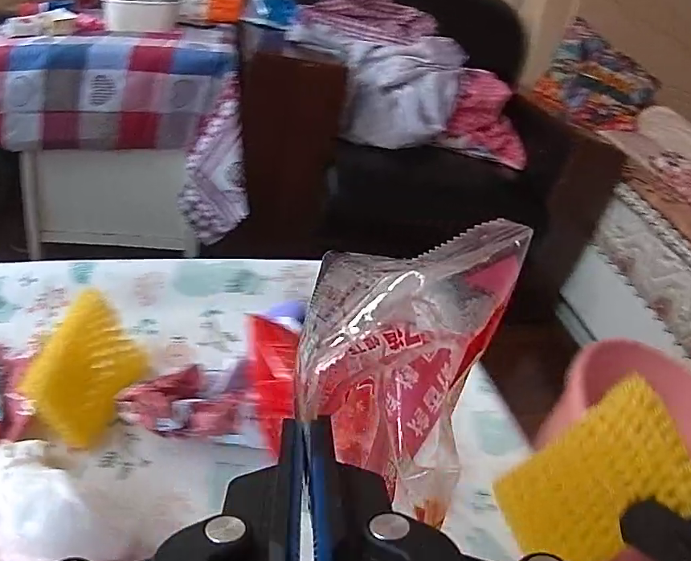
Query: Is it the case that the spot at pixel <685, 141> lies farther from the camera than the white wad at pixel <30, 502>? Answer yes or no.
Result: yes
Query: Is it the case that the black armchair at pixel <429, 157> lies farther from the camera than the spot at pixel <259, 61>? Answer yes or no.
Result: yes
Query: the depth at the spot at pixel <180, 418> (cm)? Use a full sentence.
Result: Seen from the camera, the spot at pixel <180, 418> lies at a depth of 22.6cm.
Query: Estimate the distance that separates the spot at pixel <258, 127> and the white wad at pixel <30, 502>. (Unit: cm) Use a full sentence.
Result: Going straight from the spot at pixel <258, 127> to the white wad at pixel <30, 502> covers 76.5cm.
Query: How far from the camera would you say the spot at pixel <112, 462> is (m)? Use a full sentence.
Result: Measured from the camera, the spot at pixel <112, 462> is 0.225m away.
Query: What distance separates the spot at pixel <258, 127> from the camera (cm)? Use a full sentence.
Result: The spot at pixel <258, 127> lies at roughly 82.6cm from the camera.
